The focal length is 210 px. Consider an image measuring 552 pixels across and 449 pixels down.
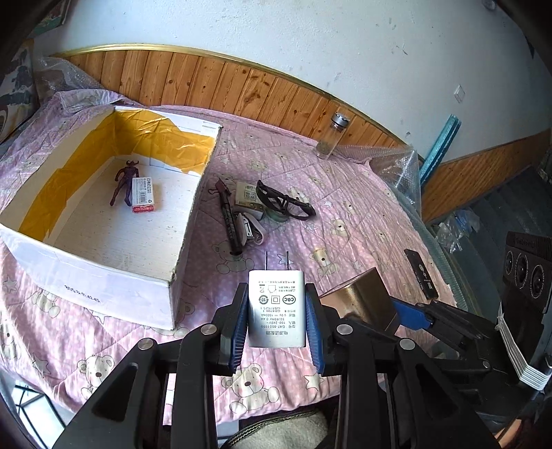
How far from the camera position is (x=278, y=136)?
729mm

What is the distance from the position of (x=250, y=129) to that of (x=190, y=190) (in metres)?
0.437

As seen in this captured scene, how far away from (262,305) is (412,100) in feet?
3.590

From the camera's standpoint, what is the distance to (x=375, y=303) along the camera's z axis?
0.405 ft

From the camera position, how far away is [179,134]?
328mm

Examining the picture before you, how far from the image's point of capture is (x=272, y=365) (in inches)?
8.86

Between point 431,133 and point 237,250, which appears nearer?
point 237,250

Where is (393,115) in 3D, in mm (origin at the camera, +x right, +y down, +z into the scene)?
(541, -544, 754)

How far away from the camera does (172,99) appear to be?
0.566m

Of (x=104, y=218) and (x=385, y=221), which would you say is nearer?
(x=104, y=218)

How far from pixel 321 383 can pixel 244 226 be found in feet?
0.855

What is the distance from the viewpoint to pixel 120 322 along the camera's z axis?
18.1cm

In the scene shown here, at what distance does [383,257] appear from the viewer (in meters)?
0.483

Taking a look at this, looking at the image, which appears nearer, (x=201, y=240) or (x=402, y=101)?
(x=201, y=240)

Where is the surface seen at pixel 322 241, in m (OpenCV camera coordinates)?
(0.094, 0.015, 0.422)

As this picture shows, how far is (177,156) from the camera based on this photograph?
0.360m

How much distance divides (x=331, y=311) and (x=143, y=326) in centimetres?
21.6
